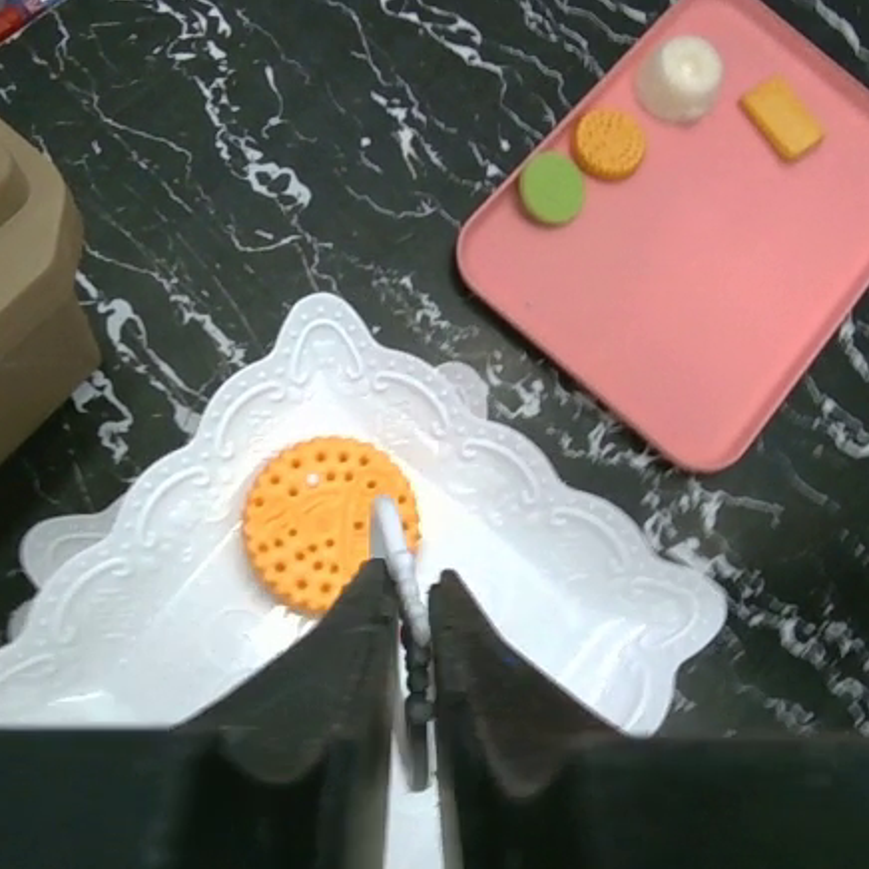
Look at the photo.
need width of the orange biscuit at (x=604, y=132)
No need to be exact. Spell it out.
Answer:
Two inches.
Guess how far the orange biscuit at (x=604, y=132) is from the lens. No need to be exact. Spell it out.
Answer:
Twenty-two inches.
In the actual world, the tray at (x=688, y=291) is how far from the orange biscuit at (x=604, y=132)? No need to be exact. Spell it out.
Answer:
Five inches.
